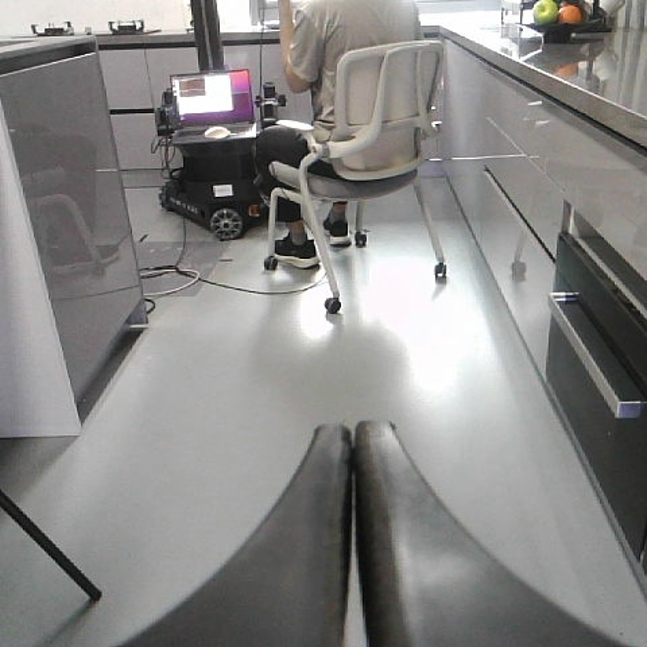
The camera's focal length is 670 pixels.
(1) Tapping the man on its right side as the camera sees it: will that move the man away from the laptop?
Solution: no
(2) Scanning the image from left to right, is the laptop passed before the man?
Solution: yes
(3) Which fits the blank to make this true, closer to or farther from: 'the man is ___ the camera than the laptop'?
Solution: closer to
